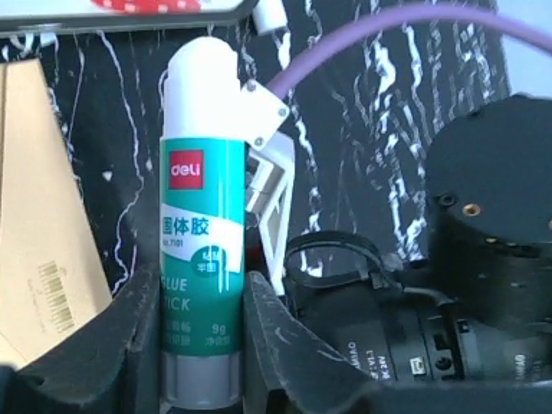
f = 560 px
> Depth check: which is nearer the camera, the surface at (89,166) or the surface at (200,230)? Return JSON.
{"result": "surface at (200,230)"}
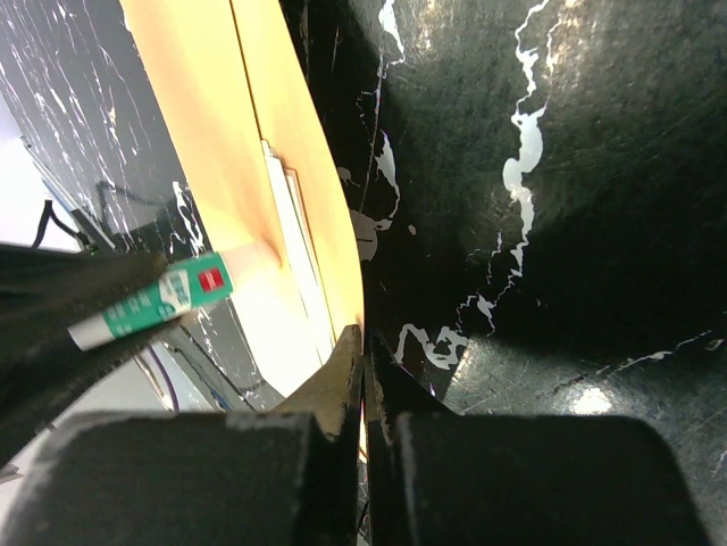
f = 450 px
> Depth check: which is nearer the camera, the surface at (578,370) or the surface at (610,100)? Return JSON.
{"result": "surface at (610,100)"}
